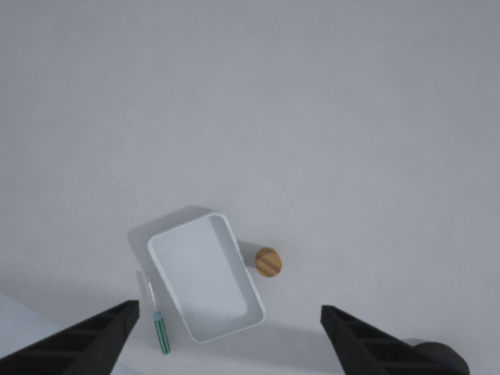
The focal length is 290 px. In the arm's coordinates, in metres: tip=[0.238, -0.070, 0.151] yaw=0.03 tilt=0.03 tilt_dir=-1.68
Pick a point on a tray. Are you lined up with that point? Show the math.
Tray: at (207, 277)
Going straight down, the gripper lands at: (232, 204)
Gap right in the image ~ -0.031 m
Gap up in the image ~ -0.101 m
Image right, in the arm's axes = (cos(yaw), sin(yaw)) = (cos(0.03), sin(0.03)) = (1.000, 0.030)
Image up, in the arm's axes = (-sin(yaw), cos(yaw)) = (-0.030, 1.000)
Move = gap right * image right + gap up * image up = -0.031 * (1.000, 0.030) + (-0.101) * (-0.030, 1.000) = (-0.028, -0.102) m
Goal = tip + move = (0.238, -0.070) + (-0.028, -0.102) = (0.210, -0.172) m
Length of the move = sqrt((-0.028)**2 + (-0.102)**2) = 0.106 m
Lined up (within 0.02 m)? 0.106 >= 0.02, so no
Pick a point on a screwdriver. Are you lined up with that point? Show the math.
Screwdriver: at (159, 323)
Going straight down, the gripper lands at: (232, 204)
Gap right in the image ~ -0.096 m
Gap up in the image ~ -0.167 m
Image right, in the arm's axes = (cos(yaw), sin(yaw)) = (cos(0.03), sin(0.03)) = (1.000, 0.030)
Image up, in the arm's axes = (-sin(yaw), cos(yaw)) = (-0.030, 1.000)
Move = gap right * image right + gap up * image up = -0.096 * (1.000, 0.030) + (-0.167) * (-0.030, 1.000) = (-0.091, -0.170) m
Goal = tip + move = (0.238, -0.070) + (-0.091, -0.170) = (0.147, -0.240) m
Length of the move = sqrt((-0.091)**2 + (-0.170)**2) = 0.193 m
Lined up (within 0.02 m)? 0.193 >= 0.02, so no
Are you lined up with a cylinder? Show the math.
Cylinder: at (268, 262)
Going straight down, the gripper lands at: (232, 204)
Gap right in the image ~ 0.046 m
Gap up in the image ~ -0.068 m
Image right, in the arm's axes = (cos(yaw), sin(yaw)) = (cos(0.03), sin(0.03)) = (1.000, 0.030)
Image up, in the arm's axes = (-sin(yaw), cos(yaw)) = (-0.030, 1.000)
Move = gap right * image right + gap up * image up = 0.046 * (1.000, 0.030) + (-0.068) * (-0.030, 1.000) = (0.048, -0.067) m
Goal = tip + move = (0.238, -0.070) + (0.048, -0.067) = (0.286, -0.137) m
Length of the move = sqrt(0.048**2 + (-0.067)**2) = 0.082 m
Lined up (within 0.02 m)? 0.082 >= 0.02, so no
